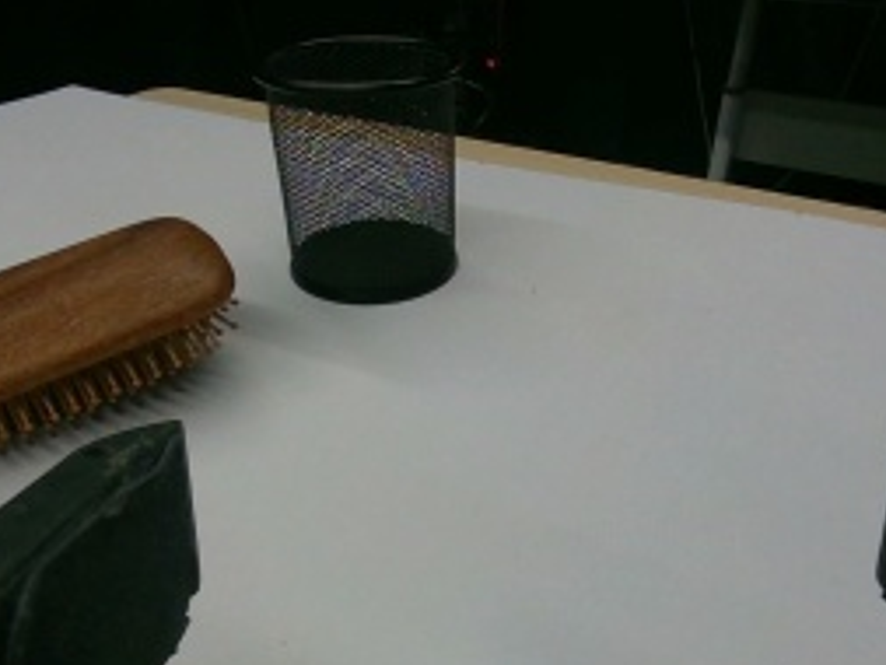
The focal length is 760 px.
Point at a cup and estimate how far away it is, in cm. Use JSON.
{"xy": [358, 89], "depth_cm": 29.1}
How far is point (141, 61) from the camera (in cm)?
153.1
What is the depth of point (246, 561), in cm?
22.8
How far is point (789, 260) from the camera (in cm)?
38.9
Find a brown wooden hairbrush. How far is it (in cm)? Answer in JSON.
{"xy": [57, 334], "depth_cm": 26.0}
